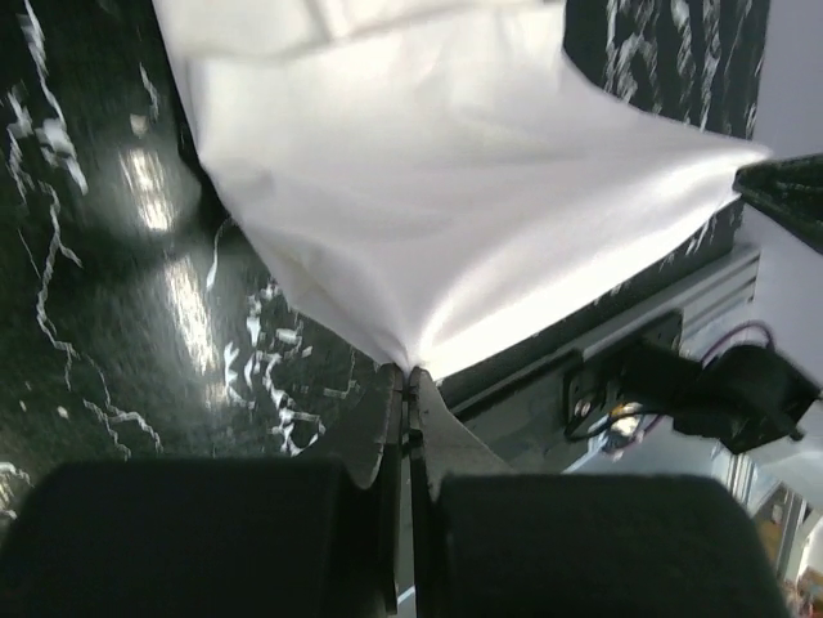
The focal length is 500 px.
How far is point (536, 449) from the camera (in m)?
0.454
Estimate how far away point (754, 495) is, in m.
0.939
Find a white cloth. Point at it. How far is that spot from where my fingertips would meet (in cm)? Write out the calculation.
Where the fingertips would meet: at (407, 379), depth ~ 14.9 cm
White cloth: at (338, 106), depth ~ 26.1 cm
Forward = object depth - fingertip depth = 26.1 - 14.9 = 11.2 cm
Right of the fingertips ~ -3.7 cm
Down from the fingertips ~ -12.8 cm
Total distance = sqrt(forward**2 + right**2 + down**2) = sqrt(11.2**2 + (-3.7)**2 + (-12.8)**2) = 17.4 cm
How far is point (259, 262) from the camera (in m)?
0.262
